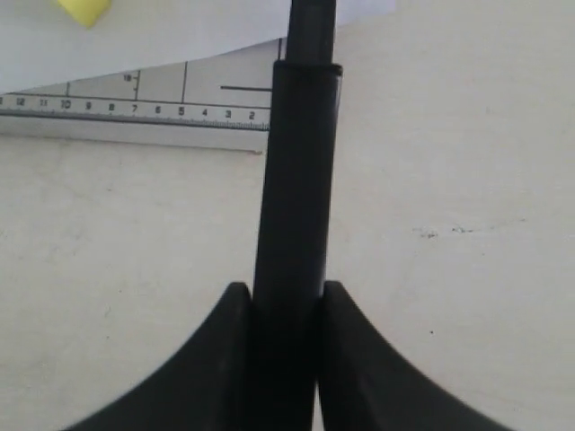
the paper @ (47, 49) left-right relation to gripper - Left.
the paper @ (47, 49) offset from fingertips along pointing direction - 10.5 centimetres.
